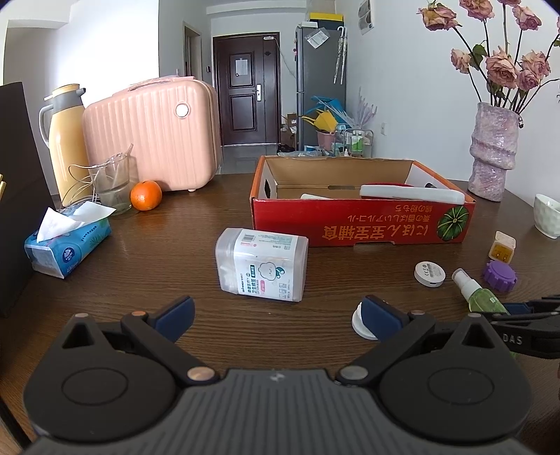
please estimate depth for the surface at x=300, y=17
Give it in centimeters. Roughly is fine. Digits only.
337

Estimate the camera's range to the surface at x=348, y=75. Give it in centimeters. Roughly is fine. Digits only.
246

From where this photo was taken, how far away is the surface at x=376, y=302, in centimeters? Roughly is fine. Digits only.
12

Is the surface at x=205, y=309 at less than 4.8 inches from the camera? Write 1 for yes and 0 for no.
0

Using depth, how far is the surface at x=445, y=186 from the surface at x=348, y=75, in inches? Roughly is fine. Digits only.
107

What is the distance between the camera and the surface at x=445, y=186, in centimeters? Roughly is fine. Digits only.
39

